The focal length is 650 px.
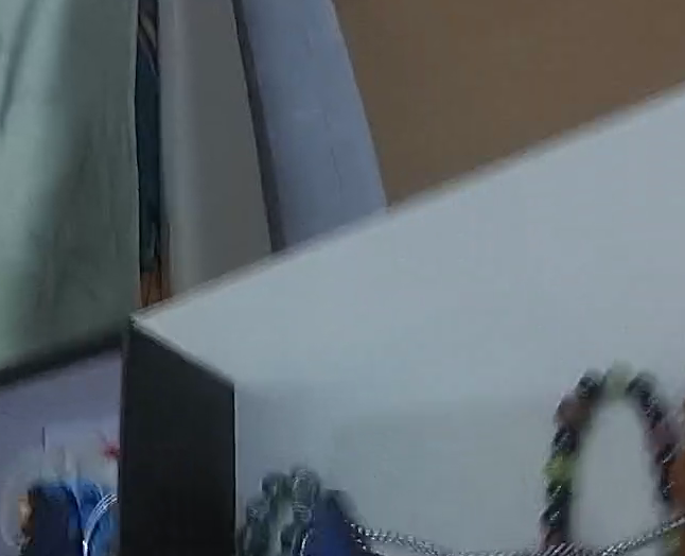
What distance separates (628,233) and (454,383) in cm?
7.5

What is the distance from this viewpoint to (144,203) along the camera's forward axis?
0.550 metres

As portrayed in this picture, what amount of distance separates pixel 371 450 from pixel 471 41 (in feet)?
2.655

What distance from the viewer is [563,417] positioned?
0.183 meters

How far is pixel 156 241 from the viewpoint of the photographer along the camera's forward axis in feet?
1.790

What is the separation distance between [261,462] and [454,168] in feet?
2.125

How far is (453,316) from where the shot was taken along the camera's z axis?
215 mm

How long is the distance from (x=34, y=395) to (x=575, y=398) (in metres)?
0.196

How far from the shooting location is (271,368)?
0.238m

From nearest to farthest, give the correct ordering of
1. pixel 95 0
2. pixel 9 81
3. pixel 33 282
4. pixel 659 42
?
pixel 33 282 → pixel 9 81 → pixel 95 0 → pixel 659 42

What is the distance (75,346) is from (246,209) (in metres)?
0.523

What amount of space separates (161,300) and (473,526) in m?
0.384

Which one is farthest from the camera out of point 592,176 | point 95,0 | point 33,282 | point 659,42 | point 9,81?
point 659,42

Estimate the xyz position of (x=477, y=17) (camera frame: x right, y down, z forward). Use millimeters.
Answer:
(215, -381, 902)

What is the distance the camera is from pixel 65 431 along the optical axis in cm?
26.0

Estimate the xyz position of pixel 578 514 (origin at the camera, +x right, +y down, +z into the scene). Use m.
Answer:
(0.070, 0.064, 0.170)

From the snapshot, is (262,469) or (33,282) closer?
(262,469)

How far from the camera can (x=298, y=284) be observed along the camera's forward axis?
0.817 ft

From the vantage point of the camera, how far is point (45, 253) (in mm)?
387

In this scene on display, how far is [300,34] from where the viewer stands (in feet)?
3.511

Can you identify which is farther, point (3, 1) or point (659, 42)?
point (659, 42)

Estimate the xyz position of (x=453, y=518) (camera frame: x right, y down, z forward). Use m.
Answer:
(0.036, 0.070, 0.185)
